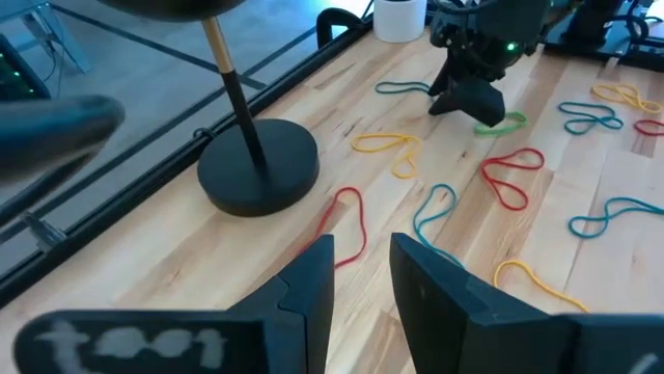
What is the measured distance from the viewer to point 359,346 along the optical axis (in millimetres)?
294

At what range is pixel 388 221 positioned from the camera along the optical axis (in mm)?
377

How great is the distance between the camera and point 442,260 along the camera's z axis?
8.5cm

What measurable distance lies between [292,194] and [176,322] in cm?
36.1

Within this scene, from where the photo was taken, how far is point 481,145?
44.3 centimetres

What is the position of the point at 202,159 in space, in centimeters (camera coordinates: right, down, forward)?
(-16.9, -4.1, 43.1)

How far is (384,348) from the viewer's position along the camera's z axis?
29.1 centimetres

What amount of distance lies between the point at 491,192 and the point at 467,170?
0.135ft

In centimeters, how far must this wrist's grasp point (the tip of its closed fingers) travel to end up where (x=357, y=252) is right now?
25.0

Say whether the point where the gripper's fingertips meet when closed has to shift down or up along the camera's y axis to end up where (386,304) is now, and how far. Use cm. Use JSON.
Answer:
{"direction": "down", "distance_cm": 8.8}

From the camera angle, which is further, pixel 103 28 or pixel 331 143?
pixel 103 28

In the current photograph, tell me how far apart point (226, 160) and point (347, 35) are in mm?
387

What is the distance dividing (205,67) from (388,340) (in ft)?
8.425

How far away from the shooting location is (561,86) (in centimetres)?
51.3

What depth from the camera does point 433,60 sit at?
59.4 cm

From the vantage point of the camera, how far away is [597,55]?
0.539 m

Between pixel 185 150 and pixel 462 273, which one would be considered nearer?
pixel 462 273

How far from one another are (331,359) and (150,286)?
204 millimetres

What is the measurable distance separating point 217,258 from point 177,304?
5.9cm

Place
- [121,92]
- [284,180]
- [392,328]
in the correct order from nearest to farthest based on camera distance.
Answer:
1. [392,328]
2. [284,180]
3. [121,92]

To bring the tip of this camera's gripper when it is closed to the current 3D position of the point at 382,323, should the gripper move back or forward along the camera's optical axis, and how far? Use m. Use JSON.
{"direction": "forward", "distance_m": 0.195}

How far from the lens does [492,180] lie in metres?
0.403

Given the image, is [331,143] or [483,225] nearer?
[483,225]

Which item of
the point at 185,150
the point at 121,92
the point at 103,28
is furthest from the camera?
the point at 103,28

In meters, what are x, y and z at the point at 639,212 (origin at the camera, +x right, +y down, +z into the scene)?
(0.328, 0.023, 0.357)

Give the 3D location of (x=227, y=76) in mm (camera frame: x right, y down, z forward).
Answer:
(-105, -113, 331)

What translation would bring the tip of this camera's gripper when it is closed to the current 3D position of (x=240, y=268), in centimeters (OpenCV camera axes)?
(-10.9, 6.3, 24.4)
